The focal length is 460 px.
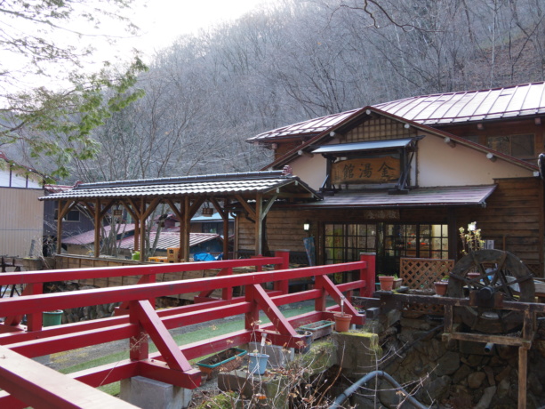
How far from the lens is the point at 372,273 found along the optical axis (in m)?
9.03

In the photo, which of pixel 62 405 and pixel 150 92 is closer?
pixel 62 405

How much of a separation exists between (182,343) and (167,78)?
1726 cm

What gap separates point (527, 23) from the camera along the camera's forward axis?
32.5 meters

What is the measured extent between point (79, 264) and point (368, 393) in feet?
39.0

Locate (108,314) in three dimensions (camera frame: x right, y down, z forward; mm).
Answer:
(-5092, 3420, 14391)

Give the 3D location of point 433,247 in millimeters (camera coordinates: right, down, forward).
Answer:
(4547, 1218, 12903)

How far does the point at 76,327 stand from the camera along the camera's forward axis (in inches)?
180

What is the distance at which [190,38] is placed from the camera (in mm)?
33792

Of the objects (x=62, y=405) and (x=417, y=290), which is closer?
(x=62, y=405)

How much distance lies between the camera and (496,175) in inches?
491

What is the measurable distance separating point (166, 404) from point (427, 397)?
7.21 meters

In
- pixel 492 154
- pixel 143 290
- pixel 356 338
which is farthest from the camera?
pixel 492 154

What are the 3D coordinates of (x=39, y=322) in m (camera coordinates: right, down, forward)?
(-2.46, 1.24, 4.89)

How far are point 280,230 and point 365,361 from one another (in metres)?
9.68

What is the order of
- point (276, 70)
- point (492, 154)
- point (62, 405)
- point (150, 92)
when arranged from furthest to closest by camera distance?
point (276, 70) → point (150, 92) → point (492, 154) → point (62, 405)

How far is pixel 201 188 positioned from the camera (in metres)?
12.7

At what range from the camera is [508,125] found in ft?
43.9

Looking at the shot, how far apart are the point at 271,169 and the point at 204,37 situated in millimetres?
24069

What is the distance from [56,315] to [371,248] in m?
8.94

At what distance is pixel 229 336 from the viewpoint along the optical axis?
4746 mm

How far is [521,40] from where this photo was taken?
31299mm

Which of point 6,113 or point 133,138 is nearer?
point 6,113
